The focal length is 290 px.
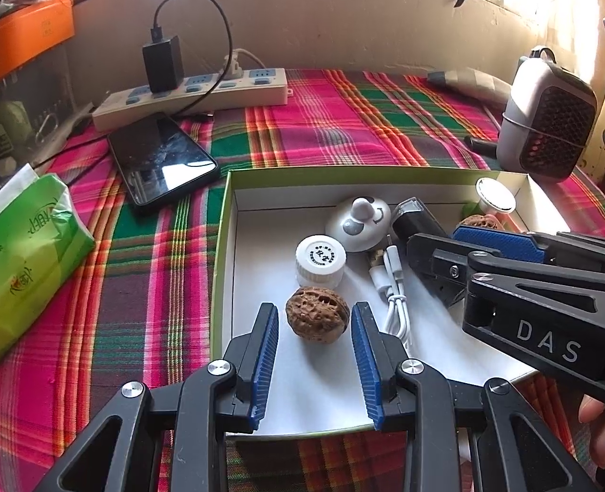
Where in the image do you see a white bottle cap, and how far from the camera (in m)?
(320, 257), 0.153 m

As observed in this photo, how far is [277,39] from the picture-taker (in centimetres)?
38.7

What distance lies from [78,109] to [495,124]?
2.214 ft

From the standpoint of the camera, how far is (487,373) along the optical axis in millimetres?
128

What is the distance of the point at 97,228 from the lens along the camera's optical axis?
187 mm

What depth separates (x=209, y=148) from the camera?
0.25 metres

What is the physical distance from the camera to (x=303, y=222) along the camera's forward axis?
0.631 ft

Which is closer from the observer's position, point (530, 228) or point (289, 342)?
point (289, 342)

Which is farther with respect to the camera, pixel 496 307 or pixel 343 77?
pixel 343 77

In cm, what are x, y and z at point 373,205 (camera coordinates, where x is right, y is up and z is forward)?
(4.3, 2.5, 17.4)

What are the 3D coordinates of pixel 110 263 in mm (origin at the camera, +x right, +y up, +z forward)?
(-132, -13, 169)

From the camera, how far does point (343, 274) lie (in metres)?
0.16

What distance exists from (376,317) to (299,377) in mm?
52

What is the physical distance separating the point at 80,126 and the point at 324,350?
1.442 ft

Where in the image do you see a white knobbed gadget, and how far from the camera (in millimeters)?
[360,222], 167 millimeters

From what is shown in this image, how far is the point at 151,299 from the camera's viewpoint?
15.5 centimetres

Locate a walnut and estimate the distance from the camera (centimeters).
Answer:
[318,314], 12.6 centimeters

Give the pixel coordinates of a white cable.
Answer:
[393,294]

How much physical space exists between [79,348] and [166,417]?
117 mm

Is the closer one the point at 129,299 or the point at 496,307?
the point at 496,307

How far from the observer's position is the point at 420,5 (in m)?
0.35

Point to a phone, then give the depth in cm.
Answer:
(162,156), 22.9 cm
